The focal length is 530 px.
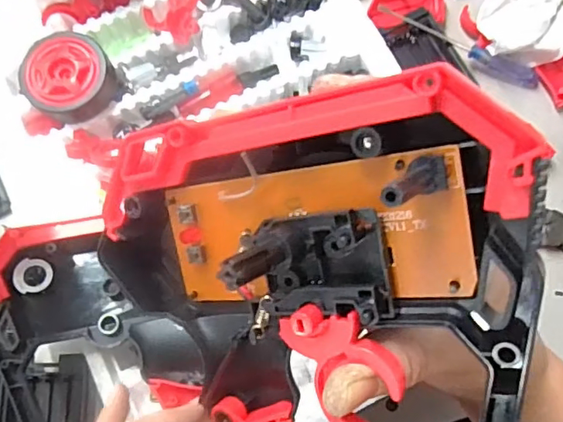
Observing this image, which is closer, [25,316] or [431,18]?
[25,316]

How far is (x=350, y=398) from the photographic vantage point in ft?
0.466

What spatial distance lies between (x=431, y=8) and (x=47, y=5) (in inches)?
11.01

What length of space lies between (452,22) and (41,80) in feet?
0.963

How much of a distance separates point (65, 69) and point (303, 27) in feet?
0.534

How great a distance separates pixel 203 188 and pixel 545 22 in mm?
309

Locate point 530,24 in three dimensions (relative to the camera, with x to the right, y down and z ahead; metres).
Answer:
(0.173, -0.130, 0.366)

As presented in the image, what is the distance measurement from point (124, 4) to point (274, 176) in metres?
0.286

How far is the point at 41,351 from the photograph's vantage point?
348mm

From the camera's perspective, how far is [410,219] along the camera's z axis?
0.143m

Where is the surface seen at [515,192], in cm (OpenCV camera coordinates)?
(5.5, -0.4, 12.4)

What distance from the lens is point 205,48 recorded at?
37.3cm

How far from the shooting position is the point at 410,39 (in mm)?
388

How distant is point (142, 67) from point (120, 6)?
0.055m

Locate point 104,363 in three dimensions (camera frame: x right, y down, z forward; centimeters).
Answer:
(-10.3, 8.9, 30.9)

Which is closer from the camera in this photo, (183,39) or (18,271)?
(18,271)

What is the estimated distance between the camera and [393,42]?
1.262 feet

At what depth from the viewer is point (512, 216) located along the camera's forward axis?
0.126m

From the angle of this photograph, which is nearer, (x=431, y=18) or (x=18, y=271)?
(x=18, y=271)

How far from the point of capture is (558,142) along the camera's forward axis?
36.9cm

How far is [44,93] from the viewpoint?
341 millimetres
